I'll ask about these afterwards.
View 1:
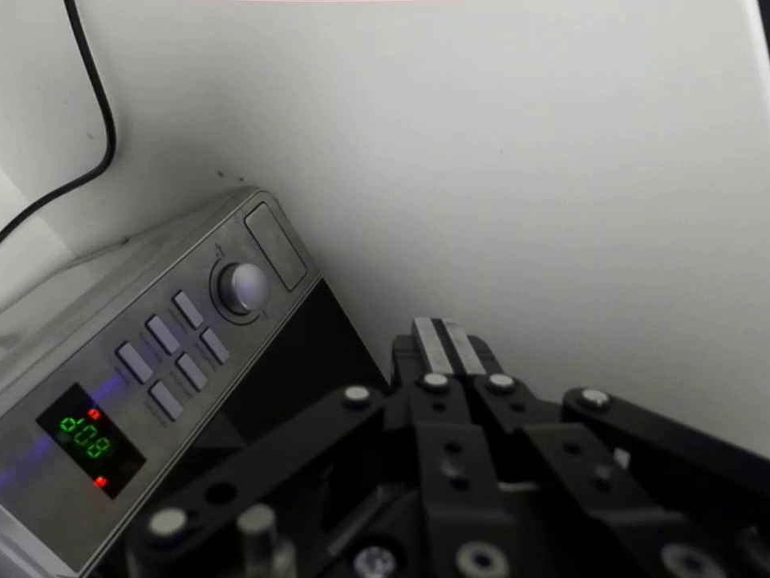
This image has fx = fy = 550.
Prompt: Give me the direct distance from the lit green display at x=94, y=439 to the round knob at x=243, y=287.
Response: 115 millimeters

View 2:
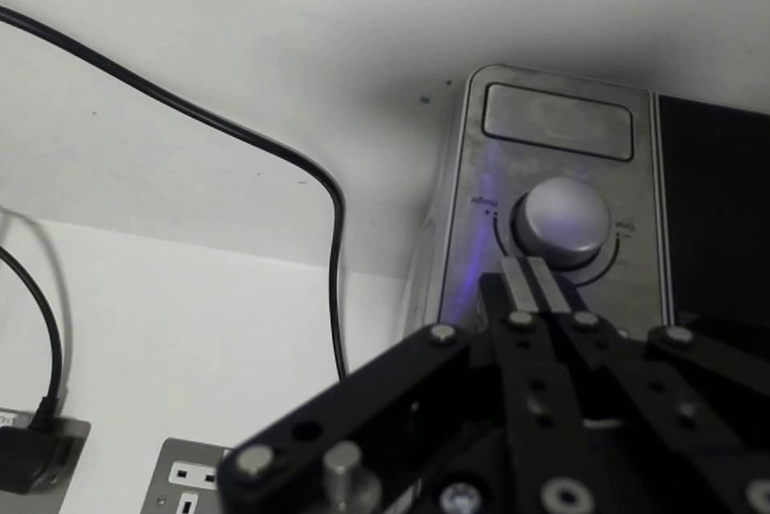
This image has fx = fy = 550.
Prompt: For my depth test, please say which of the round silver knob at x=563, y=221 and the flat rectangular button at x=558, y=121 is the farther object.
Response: The flat rectangular button

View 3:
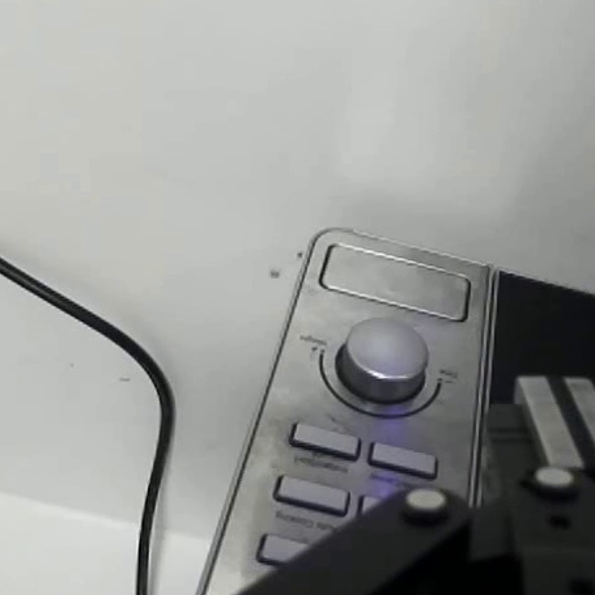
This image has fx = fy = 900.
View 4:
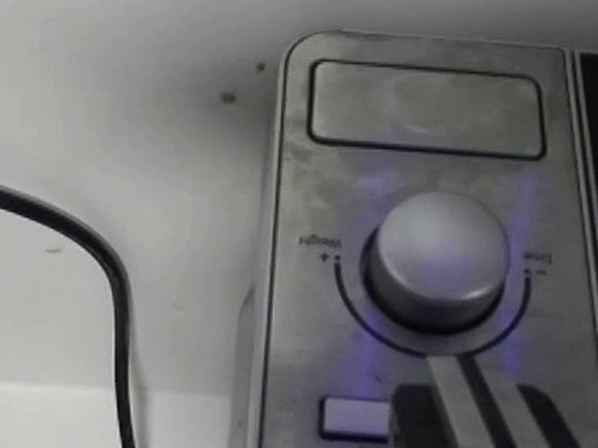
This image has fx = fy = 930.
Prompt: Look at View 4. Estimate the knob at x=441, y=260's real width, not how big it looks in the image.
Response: 31 millimeters

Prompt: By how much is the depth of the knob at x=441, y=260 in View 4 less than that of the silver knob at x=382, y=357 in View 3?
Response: 110 millimeters

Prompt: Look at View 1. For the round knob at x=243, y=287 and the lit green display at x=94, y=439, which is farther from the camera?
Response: The round knob

